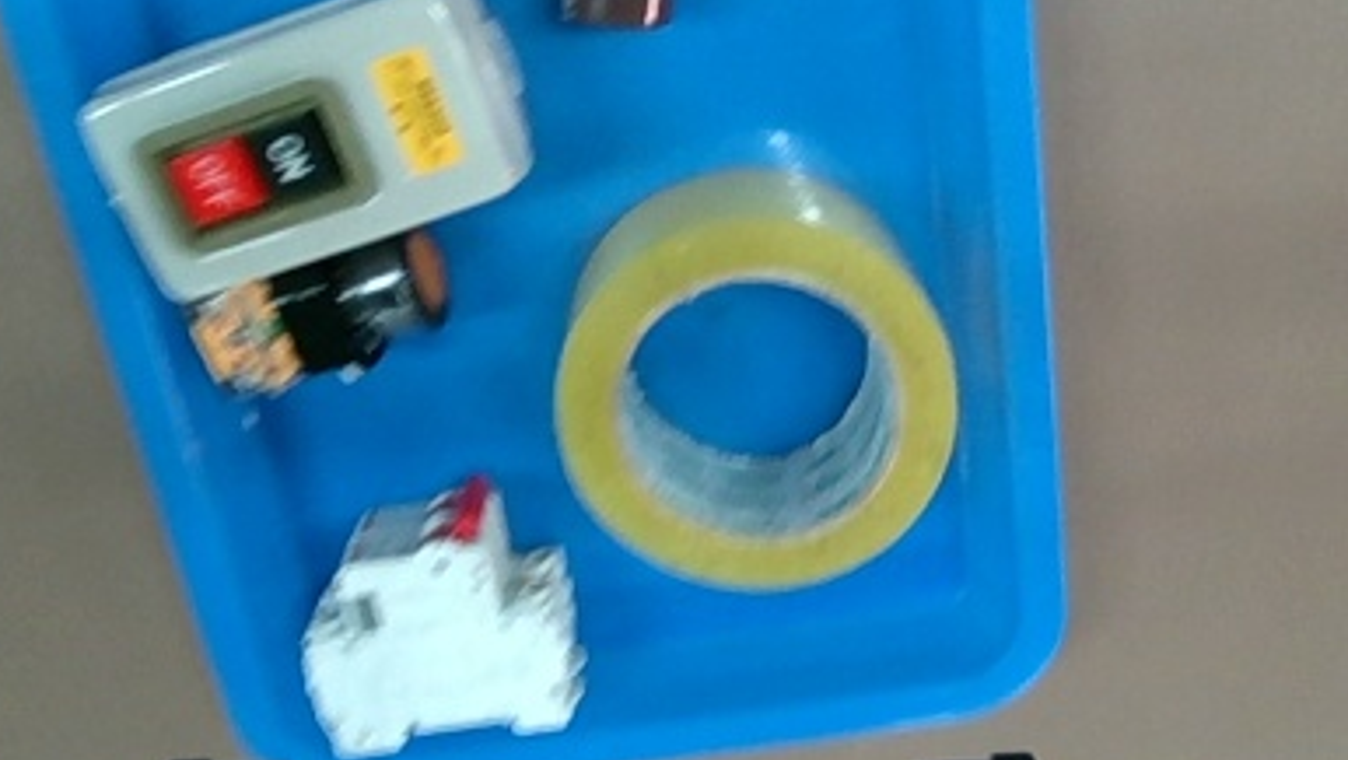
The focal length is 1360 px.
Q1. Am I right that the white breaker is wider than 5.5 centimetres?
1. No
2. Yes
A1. 2.

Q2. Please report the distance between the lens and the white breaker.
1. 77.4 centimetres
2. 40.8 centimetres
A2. 2.

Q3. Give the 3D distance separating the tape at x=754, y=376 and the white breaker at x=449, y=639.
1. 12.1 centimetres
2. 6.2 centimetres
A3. 1.

